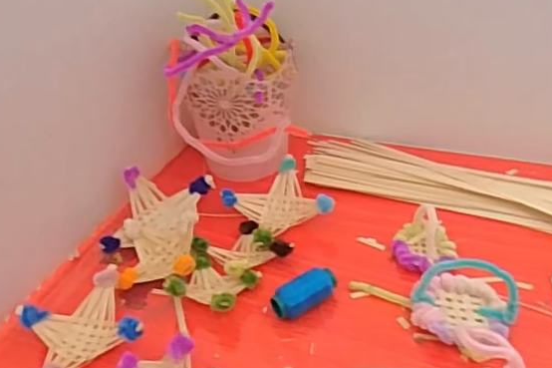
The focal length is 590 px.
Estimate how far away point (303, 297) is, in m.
0.469
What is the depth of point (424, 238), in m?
0.495
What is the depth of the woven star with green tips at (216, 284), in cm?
49.9
